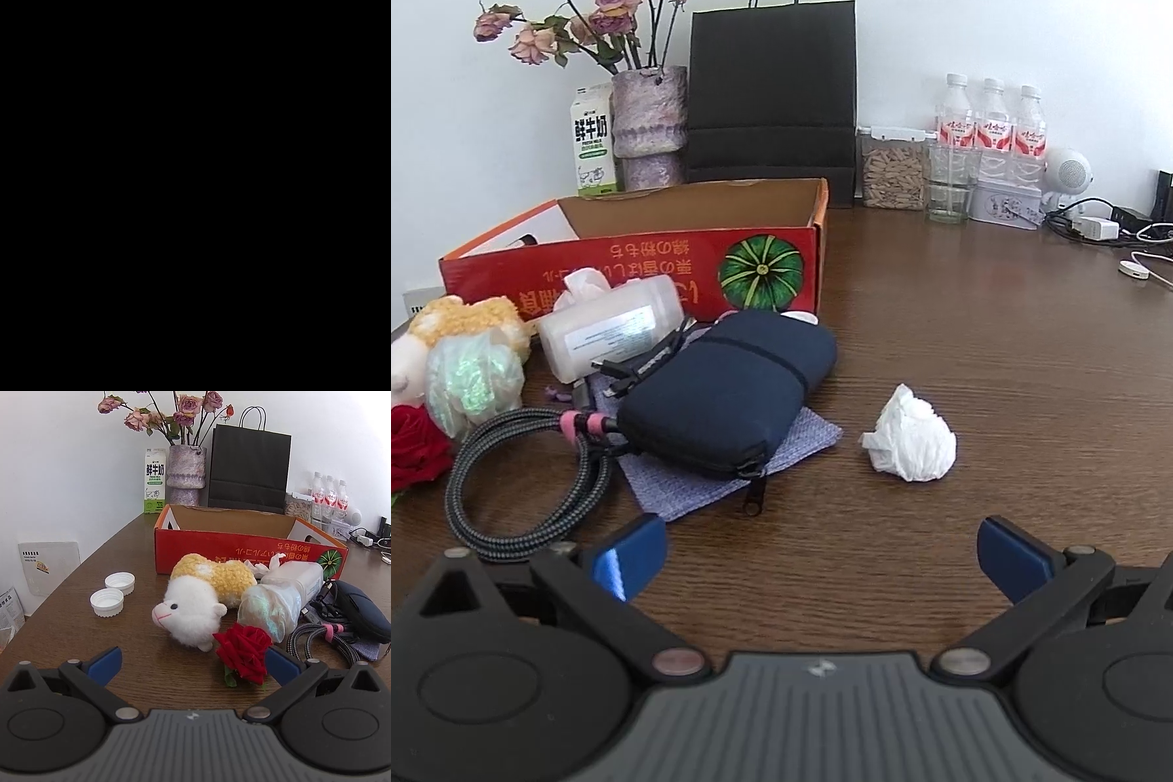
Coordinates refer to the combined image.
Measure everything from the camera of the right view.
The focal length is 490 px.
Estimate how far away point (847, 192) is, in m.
0.67
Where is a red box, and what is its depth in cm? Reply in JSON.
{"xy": [640, 265], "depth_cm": 31.6}
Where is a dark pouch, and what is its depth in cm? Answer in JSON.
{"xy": [725, 383], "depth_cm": 21.0}
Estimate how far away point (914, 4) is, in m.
0.58
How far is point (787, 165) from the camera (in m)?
0.66
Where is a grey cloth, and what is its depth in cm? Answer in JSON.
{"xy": [692, 481], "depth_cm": 20.2}
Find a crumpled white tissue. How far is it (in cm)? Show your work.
Pixel: (912, 435)
Edges: (877, 418), (948, 471)
Size in pixels = √((948 − 877)² + (471 − 418)²) = 89 px
Physical size ≈ 4.0 cm
Depth = focal length × physical size ÷ size in pixels = 490 × 4.0 ÷ 89 = 22.0 cm
